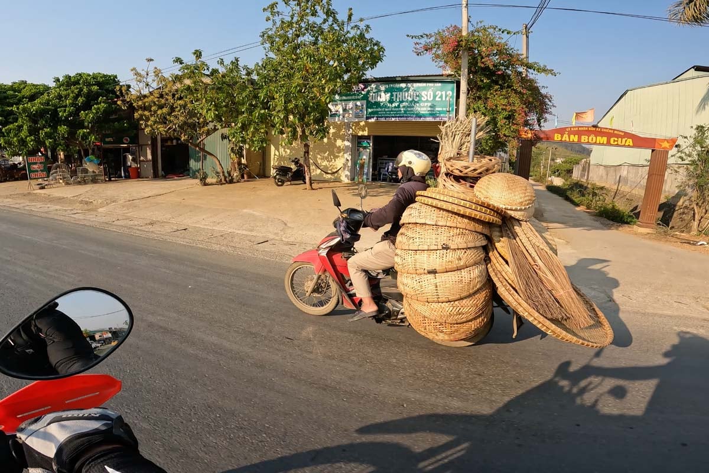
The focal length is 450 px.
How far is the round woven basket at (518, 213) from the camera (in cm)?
363.3
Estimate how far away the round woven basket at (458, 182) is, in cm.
421.1
